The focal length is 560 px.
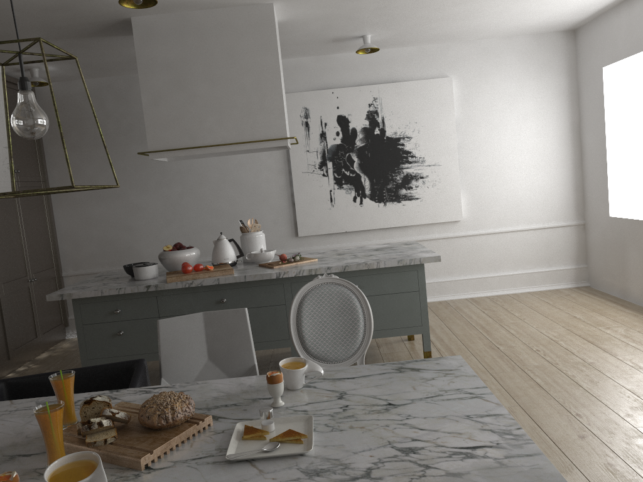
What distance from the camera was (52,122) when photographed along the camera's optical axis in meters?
5.12

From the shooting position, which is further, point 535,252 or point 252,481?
point 535,252

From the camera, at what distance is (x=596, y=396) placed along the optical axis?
9.34 feet

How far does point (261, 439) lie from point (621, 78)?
4.62 meters

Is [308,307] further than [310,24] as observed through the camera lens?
No

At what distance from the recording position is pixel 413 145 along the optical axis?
5137 millimetres

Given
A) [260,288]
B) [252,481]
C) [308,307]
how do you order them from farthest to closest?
1. [260,288]
2. [308,307]
3. [252,481]

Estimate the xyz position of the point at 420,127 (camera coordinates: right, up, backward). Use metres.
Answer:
(0.91, 1.05, -5.12)

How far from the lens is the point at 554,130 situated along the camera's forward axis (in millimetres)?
5177

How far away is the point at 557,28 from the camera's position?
16.3ft

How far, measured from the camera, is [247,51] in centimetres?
353

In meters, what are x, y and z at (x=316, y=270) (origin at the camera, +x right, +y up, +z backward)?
(-0.03, -0.18, -3.31)

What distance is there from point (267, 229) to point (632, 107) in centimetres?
349

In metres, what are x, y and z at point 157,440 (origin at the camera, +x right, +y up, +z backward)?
(-0.42, -0.51, -1.42)

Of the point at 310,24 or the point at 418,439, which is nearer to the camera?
the point at 418,439

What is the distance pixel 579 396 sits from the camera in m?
2.86

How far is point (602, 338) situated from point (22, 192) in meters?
3.63

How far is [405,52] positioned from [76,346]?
157 inches

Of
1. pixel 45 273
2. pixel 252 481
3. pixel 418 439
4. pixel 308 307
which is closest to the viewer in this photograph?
pixel 252 481

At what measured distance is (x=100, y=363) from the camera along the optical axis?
11.3 ft

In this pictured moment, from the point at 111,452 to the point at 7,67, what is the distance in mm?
4074

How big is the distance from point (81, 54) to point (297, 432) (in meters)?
3.84

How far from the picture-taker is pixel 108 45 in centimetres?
408
